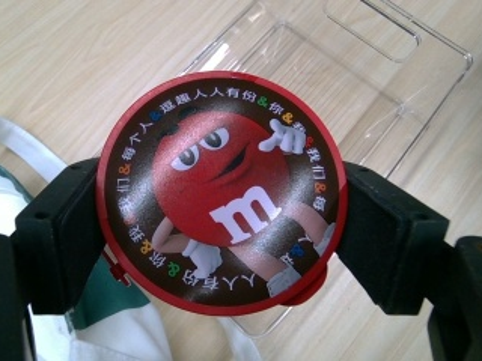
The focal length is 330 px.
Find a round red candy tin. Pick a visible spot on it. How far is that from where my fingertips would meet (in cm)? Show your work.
Where the fingertips would meet: pixel (222, 202), depth ≈ 11.4 cm
Round red candy tin: pixel (222, 193), depth ≈ 7.3 cm
Ahead = object depth - fingertip depth = 7.3 - 11.4 = -4.1 cm
Right of the fingertips ≈ -0.3 cm
Down from the fingertips ≈ -0.5 cm
Straight-line distance = √(ahead² + right² + down²) = √((-4.1)² + (-0.3)² + (-0.5)²) = 4.1 cm
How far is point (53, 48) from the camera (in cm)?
33.1
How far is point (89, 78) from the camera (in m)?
0.322
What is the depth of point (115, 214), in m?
0.075
